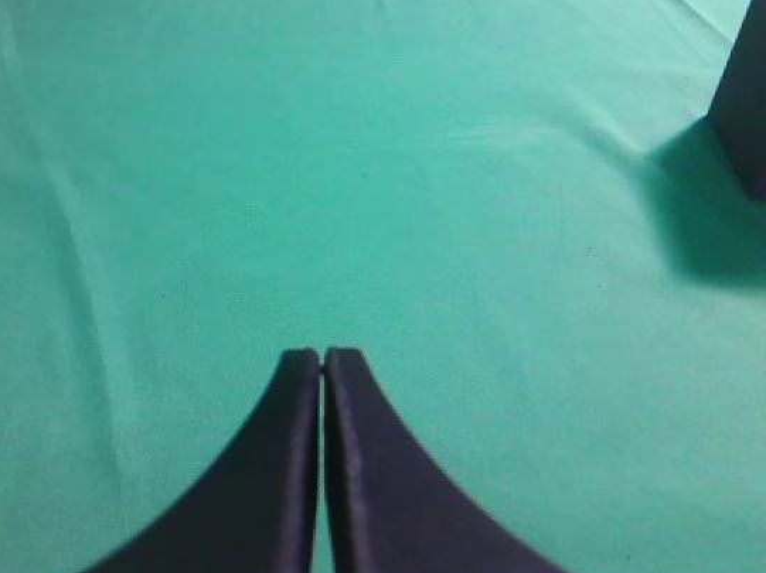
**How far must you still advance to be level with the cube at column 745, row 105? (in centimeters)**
25.0 cm

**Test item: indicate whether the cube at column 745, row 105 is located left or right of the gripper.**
right

